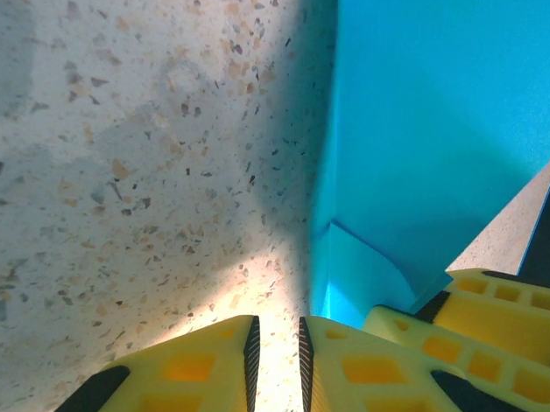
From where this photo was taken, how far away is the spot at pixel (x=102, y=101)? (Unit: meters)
0.065 m or so.
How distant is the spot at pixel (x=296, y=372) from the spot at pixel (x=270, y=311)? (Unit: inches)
1.8 in
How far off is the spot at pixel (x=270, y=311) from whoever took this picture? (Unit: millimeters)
Its depth is about 122 mm.
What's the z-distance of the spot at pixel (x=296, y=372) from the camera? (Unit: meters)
It's roughly 0.148 m from the lens.
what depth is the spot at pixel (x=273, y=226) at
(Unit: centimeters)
10.9 cm, roughly.
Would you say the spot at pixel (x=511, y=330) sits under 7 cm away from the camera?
no
